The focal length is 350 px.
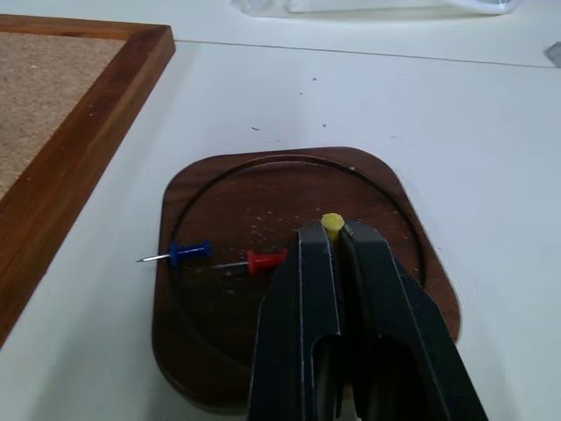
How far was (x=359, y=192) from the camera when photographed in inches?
5.52

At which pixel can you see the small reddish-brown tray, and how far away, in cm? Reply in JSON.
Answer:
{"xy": [210, 352], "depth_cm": 9.7}

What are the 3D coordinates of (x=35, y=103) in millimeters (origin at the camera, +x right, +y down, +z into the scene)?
(-121, -54, 172)

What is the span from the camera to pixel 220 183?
0.465ft

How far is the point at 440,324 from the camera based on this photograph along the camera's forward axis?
0.199 feet

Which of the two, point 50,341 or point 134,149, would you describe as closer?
point 50,341

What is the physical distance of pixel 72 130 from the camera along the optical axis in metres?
0.156

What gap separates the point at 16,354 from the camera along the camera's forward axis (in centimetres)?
10.0

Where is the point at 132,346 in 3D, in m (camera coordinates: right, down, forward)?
(-0.042, 0.040, 0.101)

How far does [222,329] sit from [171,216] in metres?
0.050

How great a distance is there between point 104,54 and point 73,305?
16.3 centimetres

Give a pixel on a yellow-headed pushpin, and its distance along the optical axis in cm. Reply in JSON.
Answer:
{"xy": [332, 223], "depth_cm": 9.7}

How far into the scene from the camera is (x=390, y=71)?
0.722ft

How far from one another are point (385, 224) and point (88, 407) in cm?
10.9

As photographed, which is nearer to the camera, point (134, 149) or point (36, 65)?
point (134, 149)

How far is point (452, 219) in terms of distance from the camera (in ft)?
0.442

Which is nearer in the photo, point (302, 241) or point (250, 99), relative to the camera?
point (302, 241)

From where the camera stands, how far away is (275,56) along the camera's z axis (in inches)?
8.94

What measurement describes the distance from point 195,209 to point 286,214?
0.035 metres
